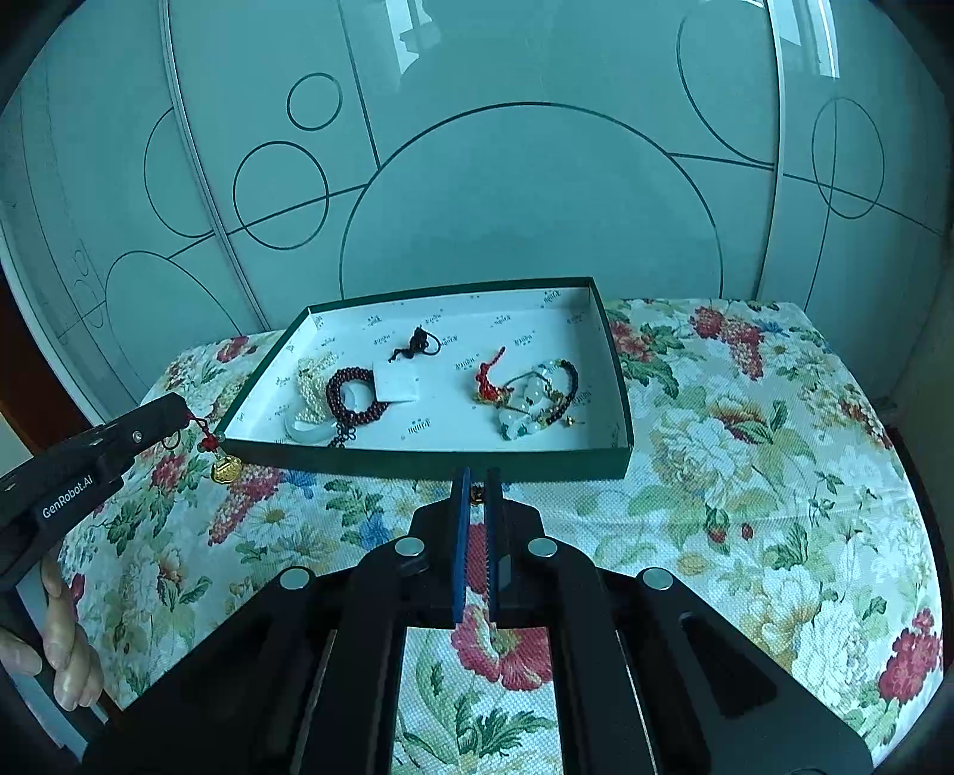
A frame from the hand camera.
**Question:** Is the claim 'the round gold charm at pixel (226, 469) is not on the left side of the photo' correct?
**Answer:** no

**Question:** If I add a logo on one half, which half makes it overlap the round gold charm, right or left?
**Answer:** left

